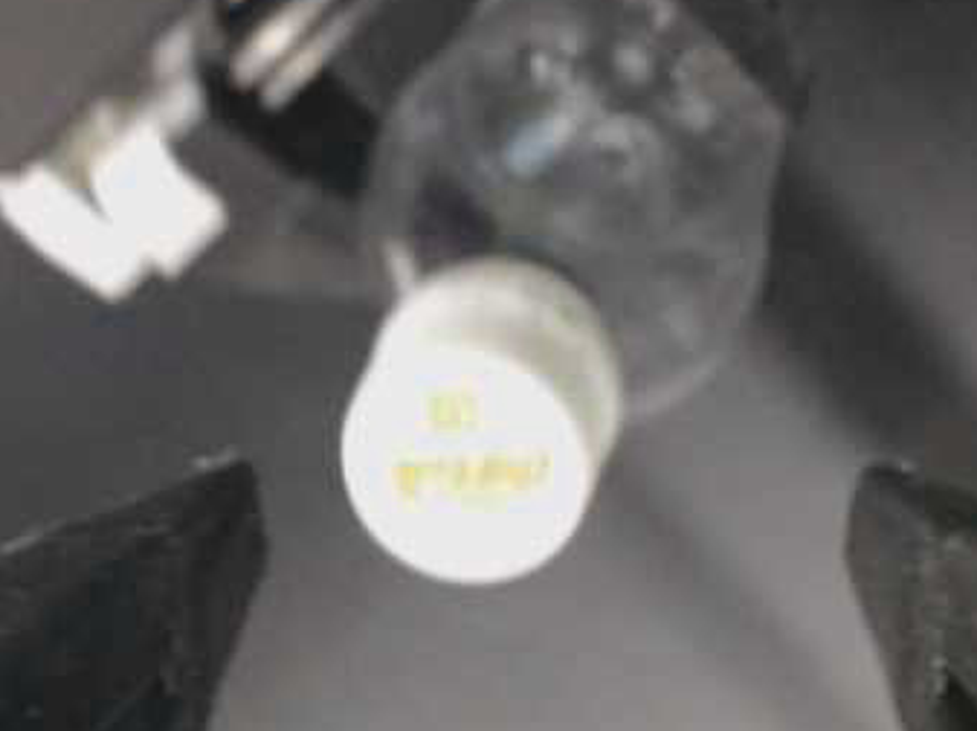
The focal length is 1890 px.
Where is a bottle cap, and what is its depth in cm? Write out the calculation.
Position in the image: (474, 436)
Edge pixels: (418, 573), (546, 271)
Span in the image = √((546 - 418)² + (573 - 271)²) = 328 px
Real span ≈ 4.2 cm
Distance = focal length × real span / span in the image = 1890 × 4.2 / 328 = 24.2 cm
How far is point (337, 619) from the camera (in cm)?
47.4
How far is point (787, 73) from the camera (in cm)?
34.3
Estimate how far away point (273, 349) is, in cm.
44.3
